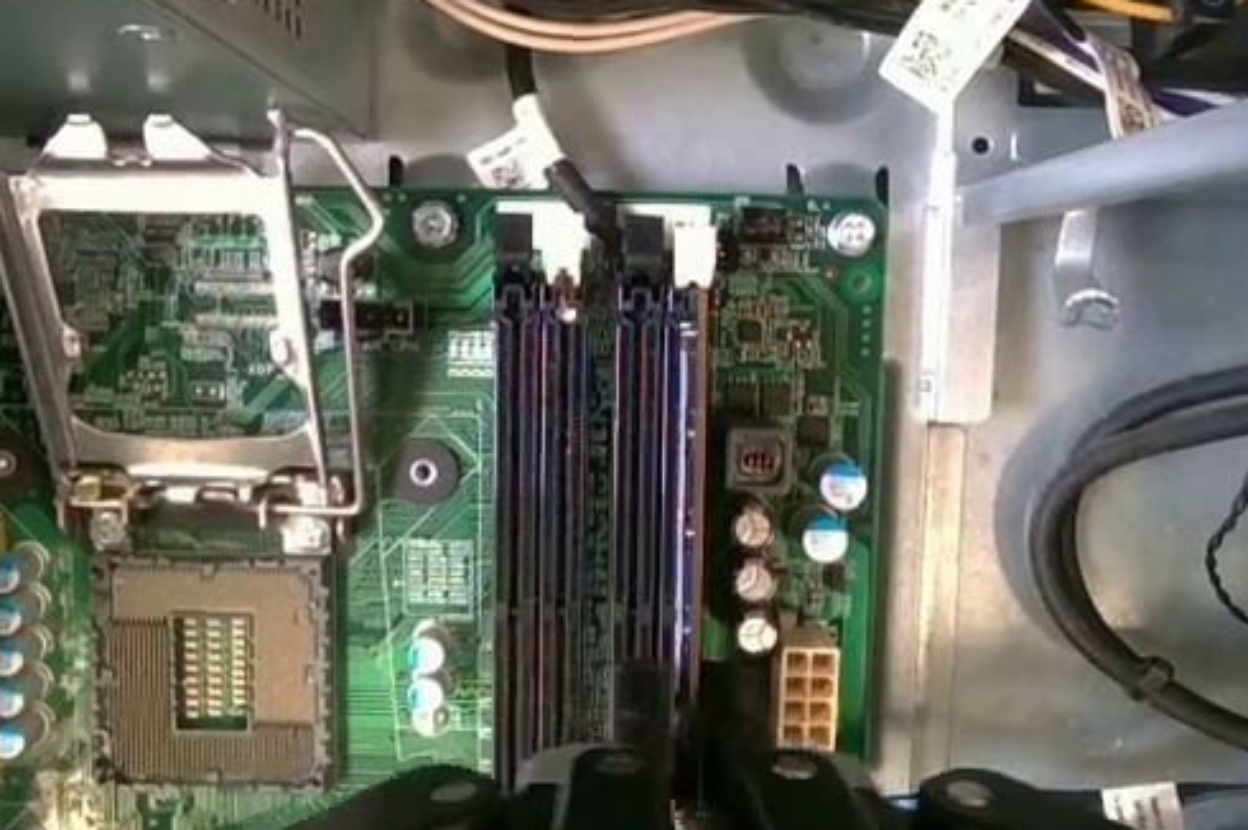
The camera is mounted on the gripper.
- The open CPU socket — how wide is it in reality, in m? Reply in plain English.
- 0.041 m, roughly.
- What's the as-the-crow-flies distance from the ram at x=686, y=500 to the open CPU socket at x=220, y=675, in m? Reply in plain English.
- I get 0.092 m.
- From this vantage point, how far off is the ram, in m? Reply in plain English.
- I'd say 0.158 m.
